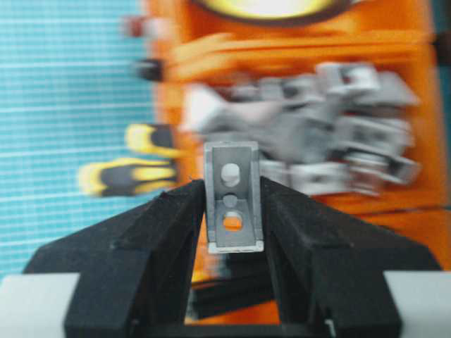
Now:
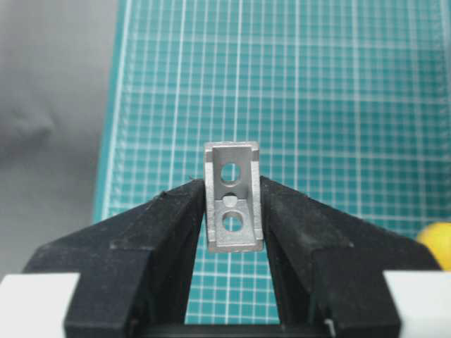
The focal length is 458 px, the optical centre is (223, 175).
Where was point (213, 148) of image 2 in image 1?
moved
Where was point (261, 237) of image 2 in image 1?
moved
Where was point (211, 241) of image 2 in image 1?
moved
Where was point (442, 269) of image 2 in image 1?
on the gripper
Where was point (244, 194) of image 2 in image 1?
moved
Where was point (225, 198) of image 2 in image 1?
moved
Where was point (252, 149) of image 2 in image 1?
moved
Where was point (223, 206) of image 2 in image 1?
moved
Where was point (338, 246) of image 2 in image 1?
on the gripper
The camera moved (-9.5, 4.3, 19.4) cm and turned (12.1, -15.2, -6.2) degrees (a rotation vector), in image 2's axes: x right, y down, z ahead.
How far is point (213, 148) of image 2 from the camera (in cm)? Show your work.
Same point in image 1: it moved, so can't triangulate
Depth by eye ≈ 15.2 cm
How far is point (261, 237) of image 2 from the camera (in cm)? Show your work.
Same point in image 1: it moved, so can't triangulate
Depth by eye ≈ 14.6 cm
